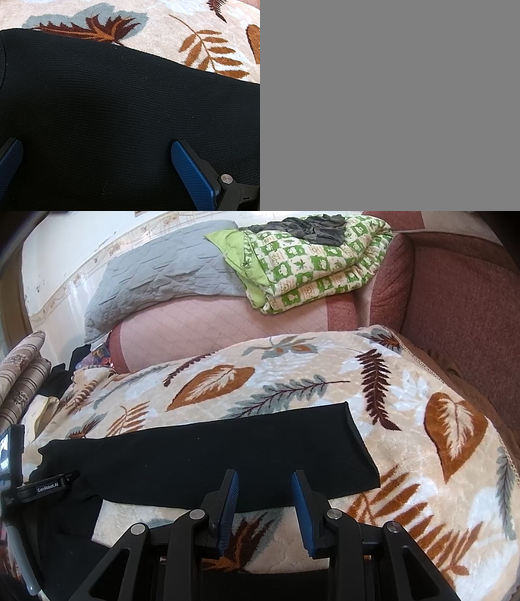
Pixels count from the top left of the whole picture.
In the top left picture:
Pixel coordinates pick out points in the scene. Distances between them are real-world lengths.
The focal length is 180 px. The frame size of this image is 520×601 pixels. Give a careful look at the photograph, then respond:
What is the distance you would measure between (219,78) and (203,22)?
118 millimetres

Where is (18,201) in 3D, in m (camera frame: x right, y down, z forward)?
(-0.063, 0.059, 0.079)

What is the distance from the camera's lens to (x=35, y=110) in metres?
0.103

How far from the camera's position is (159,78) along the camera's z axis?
13.2 cm

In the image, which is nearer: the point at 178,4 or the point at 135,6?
the point at 135,6

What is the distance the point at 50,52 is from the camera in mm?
114

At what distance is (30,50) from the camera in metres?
0.112

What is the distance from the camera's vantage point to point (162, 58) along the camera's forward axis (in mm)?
141

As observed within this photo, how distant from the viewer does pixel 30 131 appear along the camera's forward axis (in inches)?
3.89

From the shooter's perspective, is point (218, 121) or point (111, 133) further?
point (218, 121)

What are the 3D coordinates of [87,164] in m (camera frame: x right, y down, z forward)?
(-0.024, 0.035, 0.097)

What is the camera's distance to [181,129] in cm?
12.2

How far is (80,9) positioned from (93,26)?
1.76 inches

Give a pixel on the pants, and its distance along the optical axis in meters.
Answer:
(114, 112), 0.111 meters

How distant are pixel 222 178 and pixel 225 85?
0.348 feet

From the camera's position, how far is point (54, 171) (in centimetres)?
9.2

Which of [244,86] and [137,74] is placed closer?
[137,74]

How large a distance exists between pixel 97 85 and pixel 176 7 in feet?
0.663
